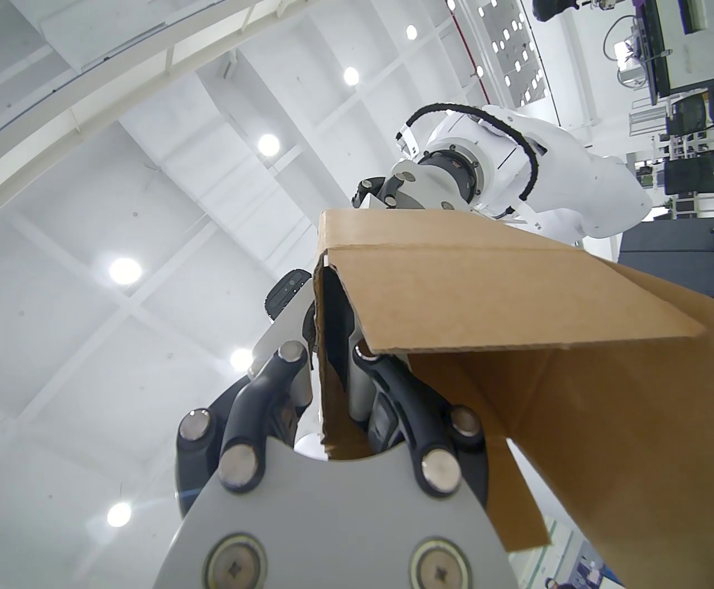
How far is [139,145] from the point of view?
2.50 meters

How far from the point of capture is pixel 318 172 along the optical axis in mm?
3343

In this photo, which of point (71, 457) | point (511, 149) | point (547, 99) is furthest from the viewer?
point (547, 99)

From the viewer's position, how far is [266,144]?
10.084 feet

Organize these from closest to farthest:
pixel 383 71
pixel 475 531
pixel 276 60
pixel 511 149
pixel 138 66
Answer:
pixel 475 531
pixel 511 149
pixel 138 66
pixel 276 60
pixel 383 71

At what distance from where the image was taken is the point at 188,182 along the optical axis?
2507mm

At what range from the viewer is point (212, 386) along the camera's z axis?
3.06 meters

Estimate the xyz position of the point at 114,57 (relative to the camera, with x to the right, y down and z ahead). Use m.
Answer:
(-1.944, -1.963, 2.068)

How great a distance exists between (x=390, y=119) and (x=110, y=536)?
6.52 meters

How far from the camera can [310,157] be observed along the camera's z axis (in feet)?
10.70

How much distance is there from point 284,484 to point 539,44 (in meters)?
7.42

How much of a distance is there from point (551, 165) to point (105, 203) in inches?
130.48

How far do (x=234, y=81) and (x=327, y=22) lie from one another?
5.614 feet

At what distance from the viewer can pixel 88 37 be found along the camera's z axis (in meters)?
2.09

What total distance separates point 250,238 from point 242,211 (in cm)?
28.4

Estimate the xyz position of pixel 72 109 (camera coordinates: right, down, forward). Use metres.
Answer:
(-2.223, -1.464, 2.004)

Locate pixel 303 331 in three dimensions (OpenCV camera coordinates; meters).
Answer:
(-0.016, 0.016, 0.101)

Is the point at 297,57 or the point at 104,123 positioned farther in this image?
the point at 297,57

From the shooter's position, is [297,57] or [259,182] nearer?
[259,182]

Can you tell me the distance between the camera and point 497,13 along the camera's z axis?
4.60 meters

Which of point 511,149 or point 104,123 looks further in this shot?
point 104,123

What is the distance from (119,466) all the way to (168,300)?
6.220ft

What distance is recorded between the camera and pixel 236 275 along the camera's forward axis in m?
3.01
